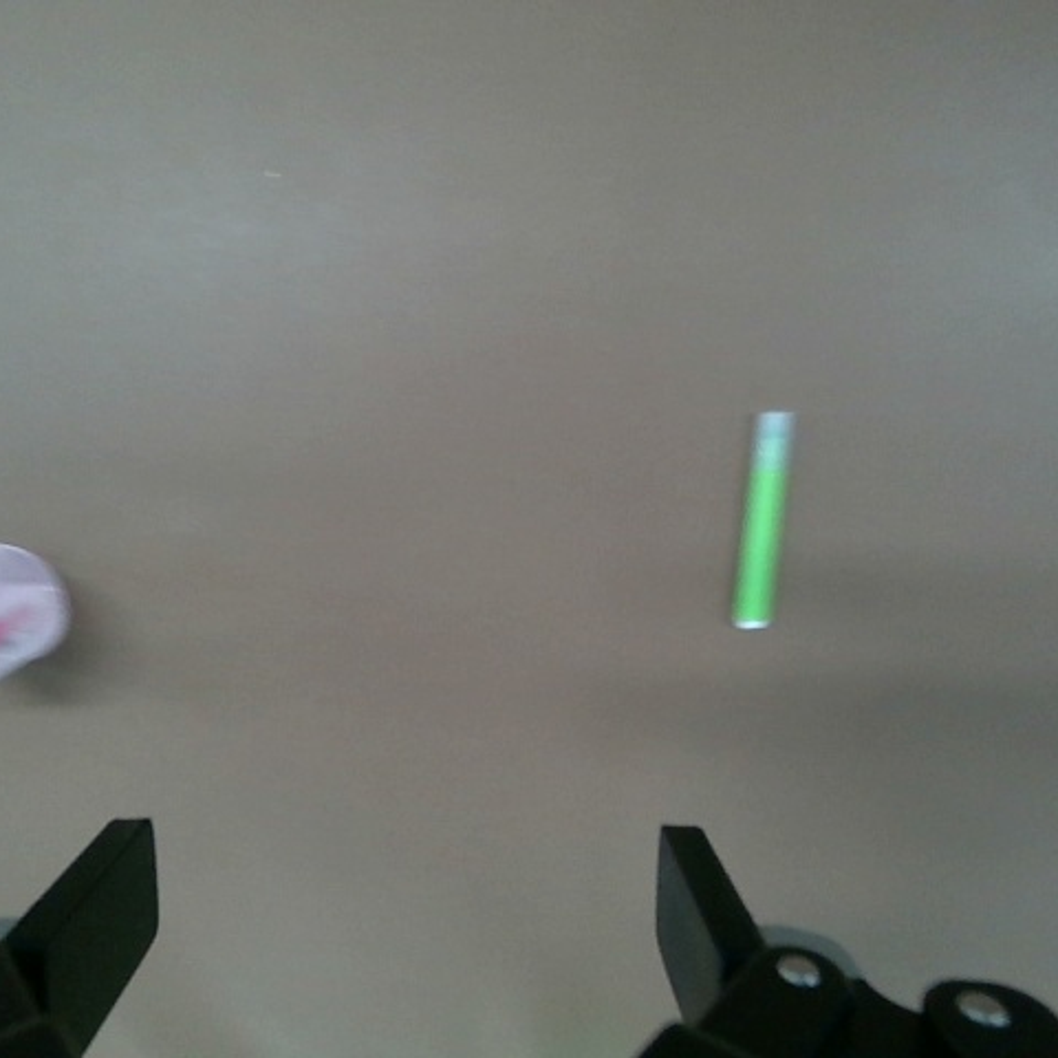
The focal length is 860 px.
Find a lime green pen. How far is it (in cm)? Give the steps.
Pixel: (763, 519)
Edges: (751, 630), (775, 411)
Apparent span = sqrt((775 - 751)^2 + (630 - 411)^2) = 220 px
Actual span: about 13.3 cm
Distance = focal length * actual span / apparent span = 860 * 13.3 / 220 = 52.0 cm
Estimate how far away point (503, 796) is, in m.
0.572
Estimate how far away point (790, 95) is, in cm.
46.8
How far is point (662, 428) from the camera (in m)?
0.511
